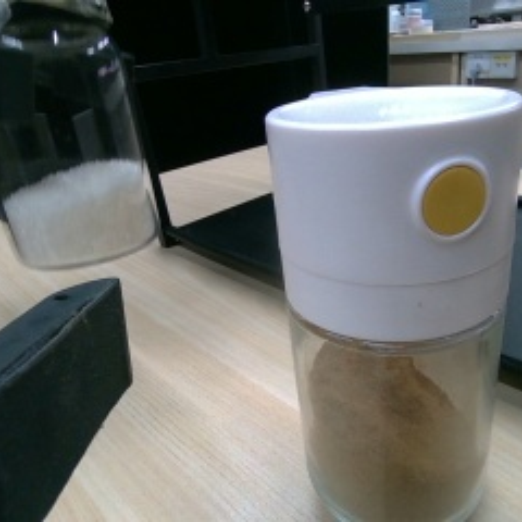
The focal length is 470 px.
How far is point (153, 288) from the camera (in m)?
0.334
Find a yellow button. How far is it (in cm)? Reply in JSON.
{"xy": [455, 190], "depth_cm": 10.1}
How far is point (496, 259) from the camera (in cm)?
11.5
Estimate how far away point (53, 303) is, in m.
0.079
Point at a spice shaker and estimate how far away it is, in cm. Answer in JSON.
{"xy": [396, 159], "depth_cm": 9.8}
